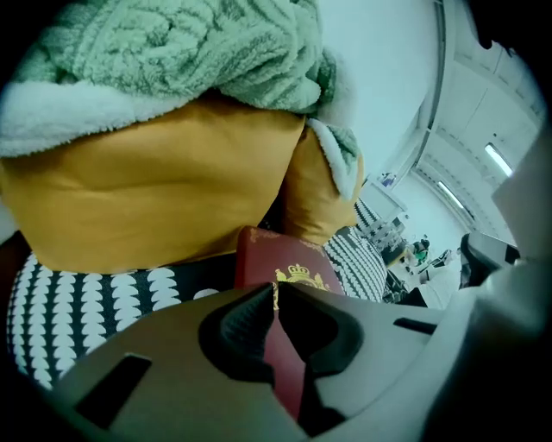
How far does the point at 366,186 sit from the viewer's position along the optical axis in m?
1.214

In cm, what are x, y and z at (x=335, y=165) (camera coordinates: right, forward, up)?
(13.7, 27.0, 12.1)

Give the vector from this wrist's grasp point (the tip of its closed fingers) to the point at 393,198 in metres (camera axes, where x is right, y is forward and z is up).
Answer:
(1.173, 0.921, 0.247)

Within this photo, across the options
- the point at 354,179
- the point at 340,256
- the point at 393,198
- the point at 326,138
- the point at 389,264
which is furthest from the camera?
the point at 393,198

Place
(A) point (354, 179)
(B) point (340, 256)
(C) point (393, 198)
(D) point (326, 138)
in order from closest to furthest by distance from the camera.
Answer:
(D) point (326, 138) → (A) point (354, 179) → (B) point (340, 256) → (C) point (393, 198)

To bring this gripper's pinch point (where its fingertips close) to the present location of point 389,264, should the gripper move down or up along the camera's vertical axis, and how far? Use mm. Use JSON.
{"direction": "down", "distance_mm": 276}

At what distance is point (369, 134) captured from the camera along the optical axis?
2.218ft

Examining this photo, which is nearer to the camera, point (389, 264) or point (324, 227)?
point (324, 227)

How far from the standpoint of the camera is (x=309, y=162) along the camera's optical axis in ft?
0.855

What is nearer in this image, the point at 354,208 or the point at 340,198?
the point at 340,198

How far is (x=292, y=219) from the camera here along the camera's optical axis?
34.3 centimetres

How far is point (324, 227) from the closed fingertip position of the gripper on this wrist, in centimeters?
28.6

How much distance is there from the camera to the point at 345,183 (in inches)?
11.80

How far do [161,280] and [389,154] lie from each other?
1995 millimetres

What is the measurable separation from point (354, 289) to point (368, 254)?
0.408 metres

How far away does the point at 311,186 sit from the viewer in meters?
0.289

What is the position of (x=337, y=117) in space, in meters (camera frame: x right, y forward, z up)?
(0.101, 0.167, 0.161)

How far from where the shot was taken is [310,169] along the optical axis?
0.269 metres

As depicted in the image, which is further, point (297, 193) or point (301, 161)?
point (297, 193)

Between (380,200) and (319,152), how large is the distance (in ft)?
4.314

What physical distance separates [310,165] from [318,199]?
0.286 feet

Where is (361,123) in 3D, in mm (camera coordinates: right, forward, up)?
(491, 561, 538)

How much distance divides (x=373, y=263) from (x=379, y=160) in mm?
1124

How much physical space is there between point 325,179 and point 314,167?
0.042 meters

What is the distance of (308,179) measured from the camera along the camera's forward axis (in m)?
0.278

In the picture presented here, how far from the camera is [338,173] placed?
28.1 cm
